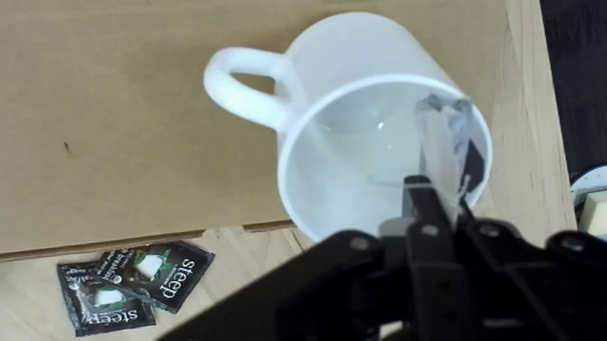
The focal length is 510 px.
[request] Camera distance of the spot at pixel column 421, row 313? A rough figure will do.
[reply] About 9 cm.
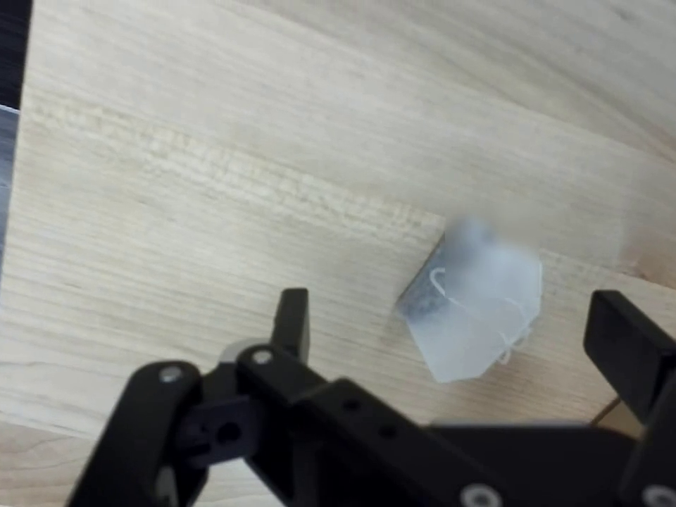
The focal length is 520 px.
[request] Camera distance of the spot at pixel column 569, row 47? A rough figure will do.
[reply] About 16 cm.
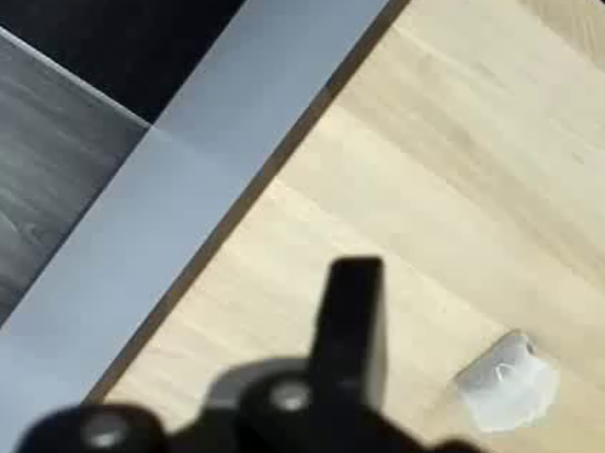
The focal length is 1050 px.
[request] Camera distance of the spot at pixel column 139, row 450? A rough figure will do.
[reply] About 11 cm.
